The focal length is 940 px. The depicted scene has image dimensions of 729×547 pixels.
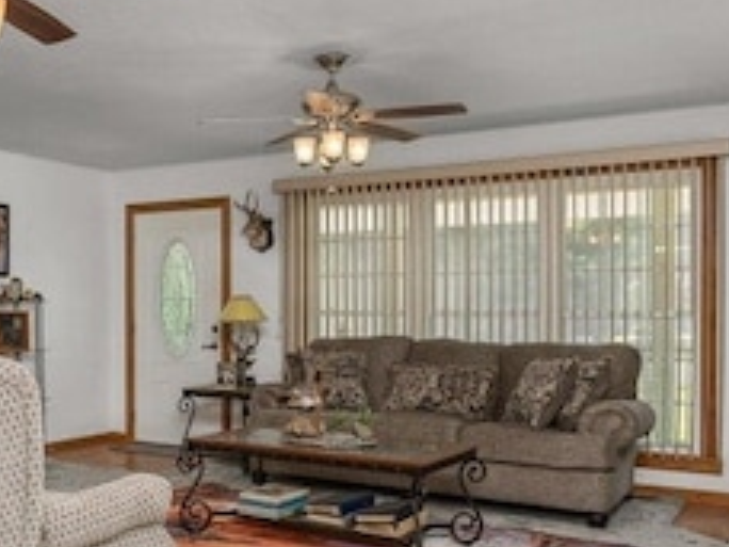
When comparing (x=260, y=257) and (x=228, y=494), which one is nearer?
(x=228, y=494)

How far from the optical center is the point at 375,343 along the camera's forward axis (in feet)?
22.1

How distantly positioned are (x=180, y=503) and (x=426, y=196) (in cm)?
298

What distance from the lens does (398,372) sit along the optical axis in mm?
6348

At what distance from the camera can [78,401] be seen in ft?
25.7

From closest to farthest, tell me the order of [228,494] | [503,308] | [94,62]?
[94,62]
[228,494]
[503,308]

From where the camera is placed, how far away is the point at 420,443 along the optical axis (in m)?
5.63

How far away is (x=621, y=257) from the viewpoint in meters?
6.54

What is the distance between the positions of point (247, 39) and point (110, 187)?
14.2 ft

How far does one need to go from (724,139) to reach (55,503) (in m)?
4.97

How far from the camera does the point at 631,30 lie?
179 inches

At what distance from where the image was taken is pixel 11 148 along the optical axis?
23.0ft

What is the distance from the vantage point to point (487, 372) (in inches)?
243

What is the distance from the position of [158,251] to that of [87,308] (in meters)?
0.80

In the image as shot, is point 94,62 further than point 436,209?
No

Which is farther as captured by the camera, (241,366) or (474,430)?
(241,366)

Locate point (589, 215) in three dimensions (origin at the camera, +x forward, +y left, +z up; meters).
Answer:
(6.61, -1.42, 0.37)

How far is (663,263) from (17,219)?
471 cm

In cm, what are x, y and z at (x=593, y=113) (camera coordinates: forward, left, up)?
(645, -140, 101)

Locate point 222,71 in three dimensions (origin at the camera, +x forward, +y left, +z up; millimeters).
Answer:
(4912, 763, 1051)

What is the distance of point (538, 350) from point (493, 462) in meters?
1.01

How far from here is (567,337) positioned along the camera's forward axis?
6668 mm

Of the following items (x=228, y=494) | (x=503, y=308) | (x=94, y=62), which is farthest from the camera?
(x=503, y=308)
